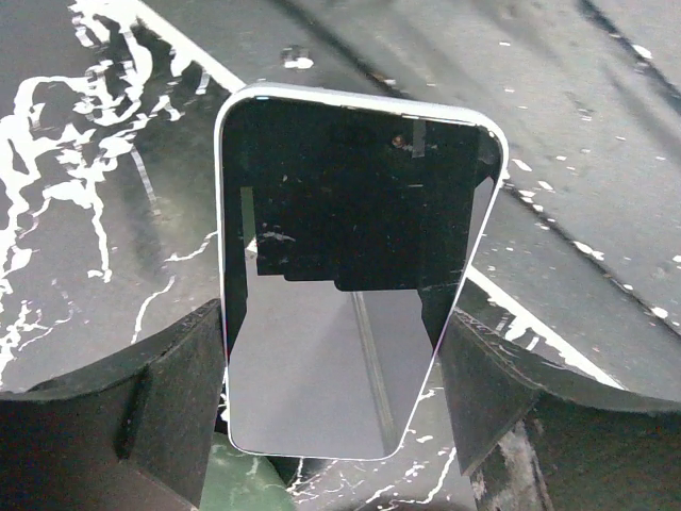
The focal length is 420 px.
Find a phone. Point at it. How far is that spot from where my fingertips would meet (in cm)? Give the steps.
Where the fingertips would meet: at (336, 313), depth ≈ 14.9 cm
Phone: at (355, 197), depth ≈ 10.8 cm
Ahead = object depth − fingertip depth = 10.8 − 14.9 = -4.1 cm
Right of the fingertips ≈ 0.5 cm
Down from the fingertips ≈ -3.5 cm
Total distance = √(ahead² + right² + down²) = √((-4.1)² + 0.5² + (-3.5)²) = 5.4 cm
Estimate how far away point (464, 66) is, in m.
0.152
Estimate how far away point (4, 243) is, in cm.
21.0
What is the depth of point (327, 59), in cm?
16.2
